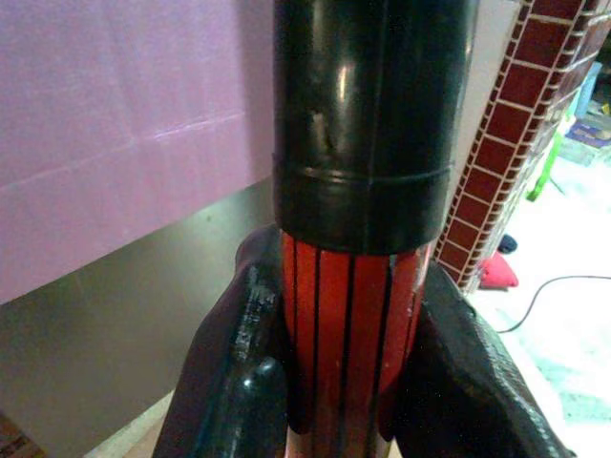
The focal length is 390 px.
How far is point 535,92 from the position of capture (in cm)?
46.8

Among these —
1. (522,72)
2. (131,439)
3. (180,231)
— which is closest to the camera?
(522,72)

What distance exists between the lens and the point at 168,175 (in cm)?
49.9

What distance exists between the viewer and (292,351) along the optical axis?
0.064 meters

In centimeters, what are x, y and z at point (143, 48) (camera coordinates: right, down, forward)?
(-17.7, -18.7, 40.6)

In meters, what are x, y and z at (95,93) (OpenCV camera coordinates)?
(-0.219, -0.134, 0.390)

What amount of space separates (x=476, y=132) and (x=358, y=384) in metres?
0.558

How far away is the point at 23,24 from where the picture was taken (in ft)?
1.074

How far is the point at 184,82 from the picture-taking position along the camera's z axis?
458 millimetres

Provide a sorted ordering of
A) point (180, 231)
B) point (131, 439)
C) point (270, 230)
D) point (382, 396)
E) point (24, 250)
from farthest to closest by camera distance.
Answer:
point (131, 439)
point (180, 231)
point (24, 250)
point (270, 230)
point (382, 396)

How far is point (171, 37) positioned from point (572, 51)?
0.452m

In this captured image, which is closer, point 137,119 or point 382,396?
point 382,396

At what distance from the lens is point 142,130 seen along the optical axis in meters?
0.445

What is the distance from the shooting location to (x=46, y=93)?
0.360 meters

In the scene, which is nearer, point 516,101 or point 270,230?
point 270,230

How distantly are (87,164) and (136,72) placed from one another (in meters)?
0.113

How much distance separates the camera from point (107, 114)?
408mm

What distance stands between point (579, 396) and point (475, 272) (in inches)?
17.72

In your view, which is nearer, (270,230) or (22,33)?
(270,230)

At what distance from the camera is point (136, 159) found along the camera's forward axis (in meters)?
0.456

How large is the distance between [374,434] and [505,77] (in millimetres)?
529

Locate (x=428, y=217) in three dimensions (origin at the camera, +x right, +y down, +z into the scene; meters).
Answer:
(0.017, -0.001, 0.055)

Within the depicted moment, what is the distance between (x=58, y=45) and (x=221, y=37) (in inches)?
7.22
